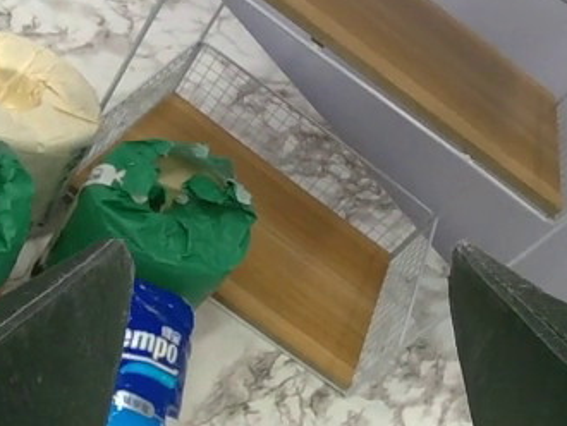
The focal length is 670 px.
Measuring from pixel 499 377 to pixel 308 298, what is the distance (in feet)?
1.673

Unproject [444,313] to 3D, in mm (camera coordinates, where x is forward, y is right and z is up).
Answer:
(732, 175, -109)

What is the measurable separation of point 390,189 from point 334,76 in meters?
0.160

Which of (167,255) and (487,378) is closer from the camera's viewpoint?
(487,378)

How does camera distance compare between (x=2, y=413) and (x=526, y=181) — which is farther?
(x=526, y=181)

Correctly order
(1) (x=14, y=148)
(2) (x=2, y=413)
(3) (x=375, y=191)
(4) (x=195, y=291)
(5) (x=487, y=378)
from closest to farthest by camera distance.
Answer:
1. (2) (x=2, y=413)
2. (5) (x=487, y=378)
3. (1) (x=14, y=148)
4. (4) (x=195, y=291)
5. (3) (x=375, y=191)

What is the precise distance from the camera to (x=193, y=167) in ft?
1.539

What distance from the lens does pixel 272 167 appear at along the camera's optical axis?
2.332 feet

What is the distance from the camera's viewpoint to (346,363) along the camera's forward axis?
0.597 metres

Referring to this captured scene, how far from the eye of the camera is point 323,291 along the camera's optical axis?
0.635 metres

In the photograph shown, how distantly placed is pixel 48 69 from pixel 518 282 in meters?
0.427

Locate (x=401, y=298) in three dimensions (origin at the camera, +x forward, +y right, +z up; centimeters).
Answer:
(70.7, 12.4, -8.8)

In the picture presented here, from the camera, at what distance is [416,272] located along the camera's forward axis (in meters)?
0.746

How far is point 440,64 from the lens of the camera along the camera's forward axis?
49.1 centimetres

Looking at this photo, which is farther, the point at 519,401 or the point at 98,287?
the point at 98,287

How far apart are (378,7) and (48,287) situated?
1.415 ft

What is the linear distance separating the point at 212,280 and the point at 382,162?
1.441 feet

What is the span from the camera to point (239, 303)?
574 millimetres

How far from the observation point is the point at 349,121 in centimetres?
84.6

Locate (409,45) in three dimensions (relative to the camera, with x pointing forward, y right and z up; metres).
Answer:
(0.480, 0.092, 0.122)

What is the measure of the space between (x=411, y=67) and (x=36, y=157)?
0.835 ft

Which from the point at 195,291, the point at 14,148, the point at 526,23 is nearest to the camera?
the point at 14,148

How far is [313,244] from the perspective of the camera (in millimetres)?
670
